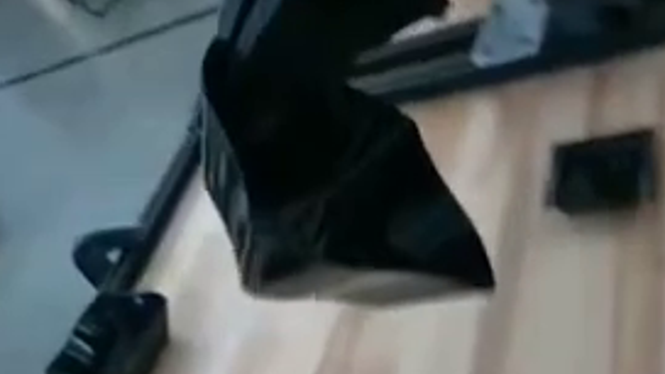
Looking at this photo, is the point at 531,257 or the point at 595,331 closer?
the point at 595,331

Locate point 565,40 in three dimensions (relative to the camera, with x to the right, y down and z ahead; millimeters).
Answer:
(167, -104, 606)

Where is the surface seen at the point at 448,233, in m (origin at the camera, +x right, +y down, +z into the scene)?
(0.038, 0.016, 0.271)

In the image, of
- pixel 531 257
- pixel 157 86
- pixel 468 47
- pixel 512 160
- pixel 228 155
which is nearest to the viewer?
pixel 228 155

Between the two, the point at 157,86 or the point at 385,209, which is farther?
the point at 157,86

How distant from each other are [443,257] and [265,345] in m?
0.298

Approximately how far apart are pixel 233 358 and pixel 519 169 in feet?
0.768

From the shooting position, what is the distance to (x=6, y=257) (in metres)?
2.765

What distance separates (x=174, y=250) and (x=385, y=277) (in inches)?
17.61

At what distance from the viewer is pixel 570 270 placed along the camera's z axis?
469mm

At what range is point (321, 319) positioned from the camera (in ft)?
1.751

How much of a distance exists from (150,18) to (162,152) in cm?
121.0

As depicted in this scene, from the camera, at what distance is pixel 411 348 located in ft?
1.573

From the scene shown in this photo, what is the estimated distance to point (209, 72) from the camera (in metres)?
0.256

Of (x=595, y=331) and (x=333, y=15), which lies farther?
(x=595, y=331)

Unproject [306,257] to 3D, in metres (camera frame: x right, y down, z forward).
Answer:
(-0.008, 0.022, 0.240)

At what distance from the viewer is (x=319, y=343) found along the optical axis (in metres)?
0.517

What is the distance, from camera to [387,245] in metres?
0.259

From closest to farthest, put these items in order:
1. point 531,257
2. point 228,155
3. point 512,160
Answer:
1. point 228,155
2. point 531,257
3. point 512,160

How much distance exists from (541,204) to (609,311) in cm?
10.3

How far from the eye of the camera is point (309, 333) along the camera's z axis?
1.734 feet

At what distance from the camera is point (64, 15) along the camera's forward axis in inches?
174.62

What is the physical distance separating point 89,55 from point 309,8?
385.6 centimetres
